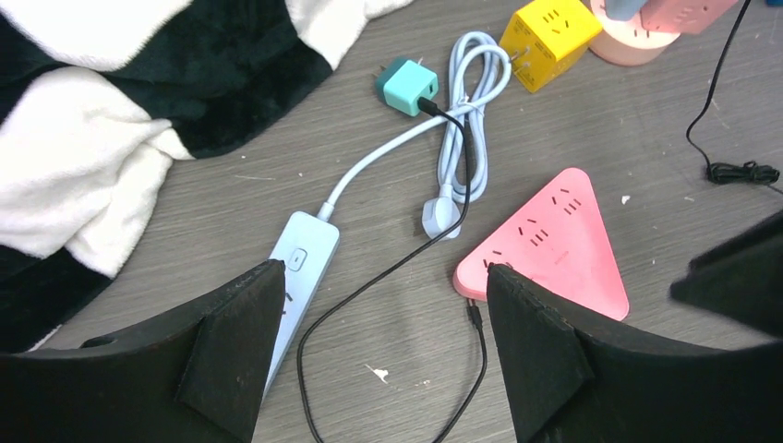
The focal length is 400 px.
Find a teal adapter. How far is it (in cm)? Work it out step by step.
Location: (406, 82)
Edge pixels: (381, 72), (430, 99)
Size in the image = √((430 − 381)² + (99 − 72)²) = 56 px
Actual size ≈ 5.1 cm
Distance from the camera = focal length × actual size / size in the image = 400 × 5.1 / 56 = 36.4 cm
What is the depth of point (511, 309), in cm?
12.0
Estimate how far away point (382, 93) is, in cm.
37.0
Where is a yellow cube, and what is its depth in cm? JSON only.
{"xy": [553, 28], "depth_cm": 34.8}
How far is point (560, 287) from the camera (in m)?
0.318
